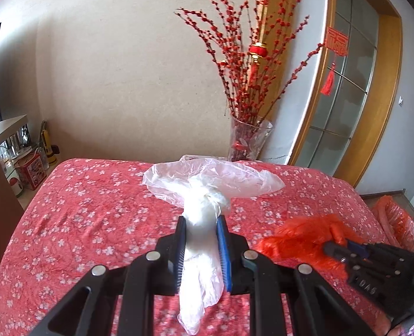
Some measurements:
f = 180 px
distance from camera to the white bag near column 203, row 229?
1: 0.107 m
2: 0.183 m
3: 0.062 m
4: 0.314 m
1
I'm trying to figure out if pixel column 349, row 195 or pixel column 278, row 215 is closer to the camera. Which?
1: pixel column 349, row 195
2: pixel column 278, row 215
2
When you look at this picture and think about how far things are from the camera, which would you say is nearer, pixel column 318, row 188 or pixel column 92, row 46?
1: pixel column 92, row 46
2: pixel column 318, row 188
2
